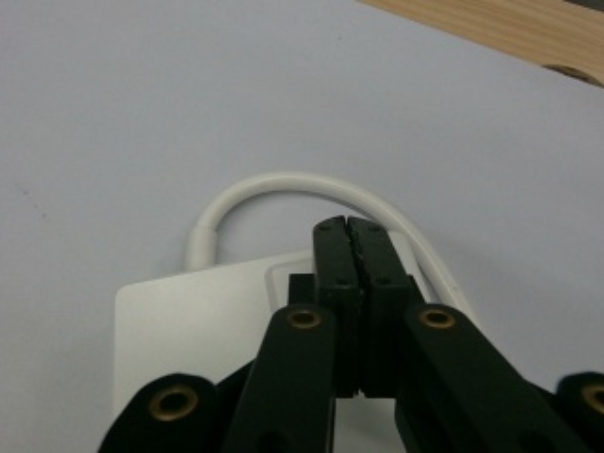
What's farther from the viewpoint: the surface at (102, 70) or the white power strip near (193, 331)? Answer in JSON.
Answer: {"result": "surface at (102, 70)"}
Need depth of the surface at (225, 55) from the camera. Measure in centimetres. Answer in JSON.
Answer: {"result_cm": 19.9}
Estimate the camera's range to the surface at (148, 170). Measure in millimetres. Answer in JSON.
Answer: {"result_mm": 165}
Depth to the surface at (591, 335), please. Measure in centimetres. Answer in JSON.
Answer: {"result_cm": 13.0}
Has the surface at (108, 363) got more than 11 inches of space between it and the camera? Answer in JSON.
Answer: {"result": false}
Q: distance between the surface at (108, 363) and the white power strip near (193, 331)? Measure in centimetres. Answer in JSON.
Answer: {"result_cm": 4.0}
